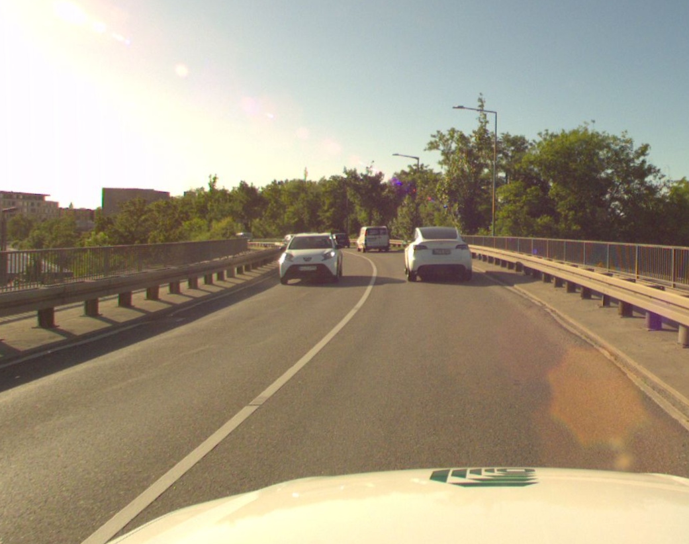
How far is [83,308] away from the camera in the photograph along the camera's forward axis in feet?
42.0

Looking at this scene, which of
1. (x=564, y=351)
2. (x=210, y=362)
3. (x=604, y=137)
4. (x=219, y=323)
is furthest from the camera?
(x=604, y=137)

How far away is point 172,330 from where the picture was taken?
37.0 ft

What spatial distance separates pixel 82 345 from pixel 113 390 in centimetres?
330

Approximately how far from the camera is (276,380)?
22.7 ft

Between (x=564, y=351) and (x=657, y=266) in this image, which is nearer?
(x=564, y=351)

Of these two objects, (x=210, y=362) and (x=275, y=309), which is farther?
(x=275, y=309)

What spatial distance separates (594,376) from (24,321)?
9.44 m

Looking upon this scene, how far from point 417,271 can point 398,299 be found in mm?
3930

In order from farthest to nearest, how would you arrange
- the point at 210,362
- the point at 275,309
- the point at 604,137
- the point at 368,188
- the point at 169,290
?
the point at 368,188, the point at 604,137, the point at 169,290, the point at 275,309, the point at 210,362

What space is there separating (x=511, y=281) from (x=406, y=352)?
9.87m

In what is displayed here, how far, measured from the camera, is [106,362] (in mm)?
8793

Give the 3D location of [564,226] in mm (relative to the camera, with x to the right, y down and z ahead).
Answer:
(12682, -2550, 34941)

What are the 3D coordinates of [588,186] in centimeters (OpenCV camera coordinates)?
(1456, -496, 3576)

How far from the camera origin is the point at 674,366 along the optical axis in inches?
244

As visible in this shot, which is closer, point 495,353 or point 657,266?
point 495,353

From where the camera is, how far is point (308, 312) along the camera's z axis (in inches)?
505

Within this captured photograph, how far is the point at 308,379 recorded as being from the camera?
6986mm

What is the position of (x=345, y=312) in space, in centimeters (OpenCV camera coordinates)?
(14, 74, 1238)

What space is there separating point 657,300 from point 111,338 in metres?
8.05

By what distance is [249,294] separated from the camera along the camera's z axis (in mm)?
17310

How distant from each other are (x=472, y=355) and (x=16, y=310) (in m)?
6.49

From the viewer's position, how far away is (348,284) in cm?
1900
